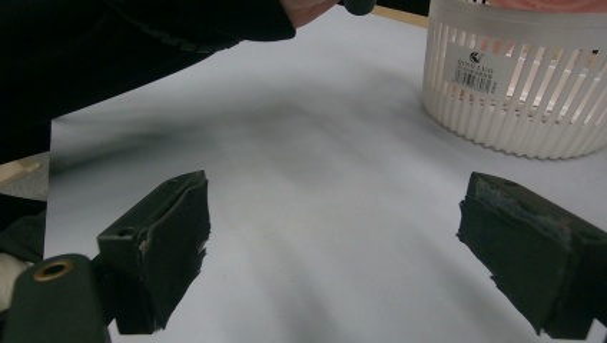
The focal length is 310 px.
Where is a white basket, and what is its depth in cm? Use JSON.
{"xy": [514, 69], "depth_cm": 19.1}
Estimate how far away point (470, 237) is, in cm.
9.8
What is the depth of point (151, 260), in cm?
6.5
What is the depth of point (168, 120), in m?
0.33
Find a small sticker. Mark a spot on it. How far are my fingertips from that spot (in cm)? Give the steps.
Where the fingertips would meet: at (327, 189), depth ≈ 11.2 cm
Small sticker: at (478, 69), depth ≈ 21.0 cm
Ahead = object depth - fingertip depth = 21.0 - 11.2 = 9.8 cm
Right of the fingertips ≈ 11.0 cm
Down from the fingertips ≈ -7.6 cm
Total distance = √(ahead² + right² + down²) = √(9.8² + 11.0² + (-7.6)²) = 16.6 cm
